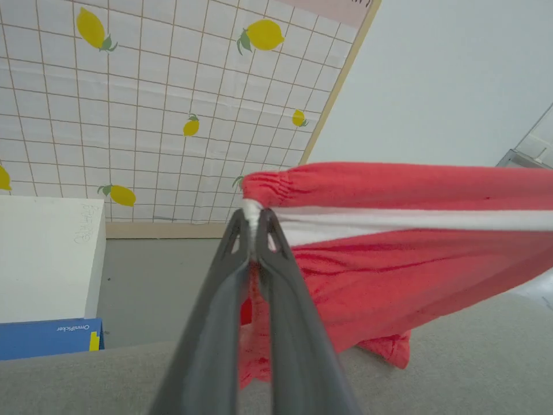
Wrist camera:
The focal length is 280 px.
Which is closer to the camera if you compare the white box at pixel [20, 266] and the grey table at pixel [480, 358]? The grey table is closer.
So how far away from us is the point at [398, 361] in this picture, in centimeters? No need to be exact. About 32 cm.
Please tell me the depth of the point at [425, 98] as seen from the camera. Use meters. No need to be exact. Looks like 0.97 m.
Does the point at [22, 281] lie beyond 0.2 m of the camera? yes
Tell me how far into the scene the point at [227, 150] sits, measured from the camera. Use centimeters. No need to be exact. 63 cm or so.
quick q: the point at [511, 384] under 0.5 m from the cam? yes
